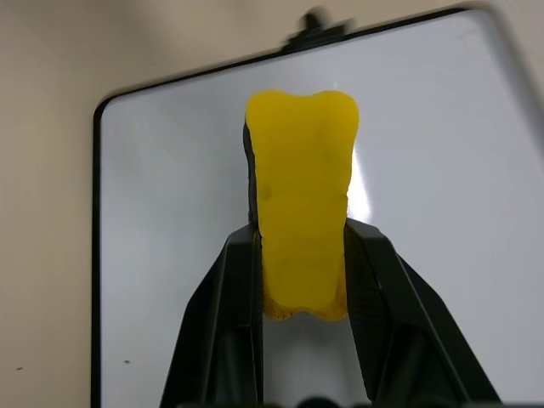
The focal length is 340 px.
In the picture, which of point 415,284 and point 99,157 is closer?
point 415,284

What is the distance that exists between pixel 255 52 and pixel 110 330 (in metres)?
0.133

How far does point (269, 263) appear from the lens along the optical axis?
9.0 centimetres

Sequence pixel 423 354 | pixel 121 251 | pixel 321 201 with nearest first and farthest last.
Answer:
pixel 423 354, pixel 321 201, pixel 121 251

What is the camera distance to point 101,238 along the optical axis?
14.2 centimetres

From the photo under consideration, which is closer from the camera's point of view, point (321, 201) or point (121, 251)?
point (321, 201)

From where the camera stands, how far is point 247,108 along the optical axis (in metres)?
0.099

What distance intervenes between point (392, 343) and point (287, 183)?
0.044 m

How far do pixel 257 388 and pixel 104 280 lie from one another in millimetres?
98

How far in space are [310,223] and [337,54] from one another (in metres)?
0.094

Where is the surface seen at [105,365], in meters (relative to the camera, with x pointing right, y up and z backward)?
(-0.063, -0.063, -0.128)

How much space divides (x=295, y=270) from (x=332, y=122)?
42mm

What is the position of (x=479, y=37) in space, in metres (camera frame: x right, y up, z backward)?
(0.092, 0.072, -0.144)

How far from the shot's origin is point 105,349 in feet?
0.426

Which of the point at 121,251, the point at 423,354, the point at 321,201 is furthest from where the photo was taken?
the point at 121,251

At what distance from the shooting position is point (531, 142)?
132 mm

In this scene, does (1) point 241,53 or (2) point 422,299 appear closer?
(2) point 422,299

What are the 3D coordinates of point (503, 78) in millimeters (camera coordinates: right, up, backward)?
(99, 53, -139)

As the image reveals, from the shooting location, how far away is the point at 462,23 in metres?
0.146

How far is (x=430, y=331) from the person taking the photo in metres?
0.062

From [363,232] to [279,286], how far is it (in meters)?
0.026

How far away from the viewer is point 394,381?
0.067 m

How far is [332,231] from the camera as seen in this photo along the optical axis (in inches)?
3.57
